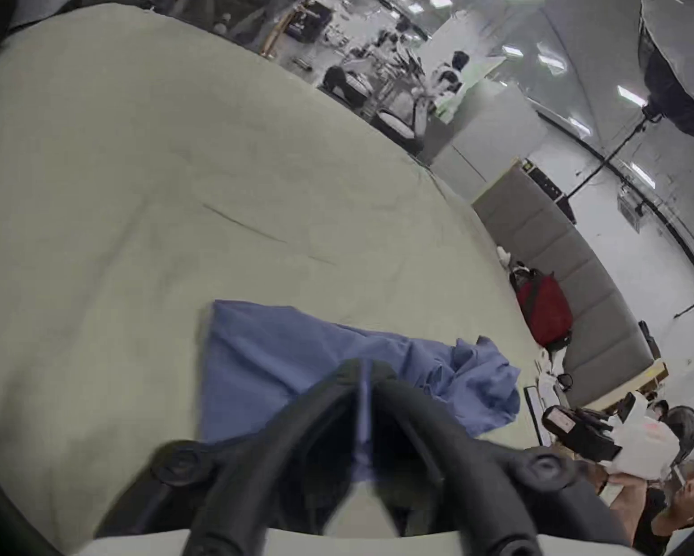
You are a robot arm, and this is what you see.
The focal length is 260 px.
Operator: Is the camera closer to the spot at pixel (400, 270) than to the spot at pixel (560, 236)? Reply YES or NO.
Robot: YES
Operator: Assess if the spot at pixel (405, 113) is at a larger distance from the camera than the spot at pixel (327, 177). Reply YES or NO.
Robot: YES
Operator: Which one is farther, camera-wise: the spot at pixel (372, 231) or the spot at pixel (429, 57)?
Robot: The spot at pixel (429, 57)
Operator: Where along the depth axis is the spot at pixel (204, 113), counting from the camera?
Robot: Around 29.2 cm
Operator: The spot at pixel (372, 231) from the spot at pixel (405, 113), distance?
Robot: Around 334.7 cm
